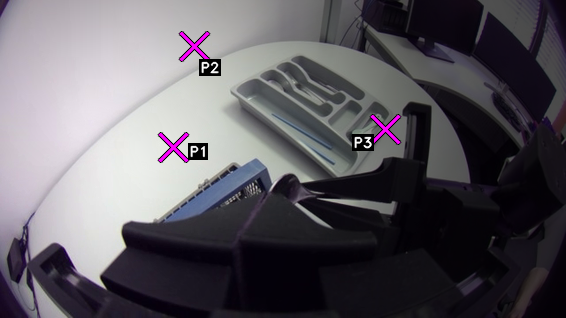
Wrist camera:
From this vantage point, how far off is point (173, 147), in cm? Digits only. 45.9
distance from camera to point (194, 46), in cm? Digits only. 61.4
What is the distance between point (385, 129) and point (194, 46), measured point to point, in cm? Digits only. 67.8
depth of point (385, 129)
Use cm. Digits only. 49.3
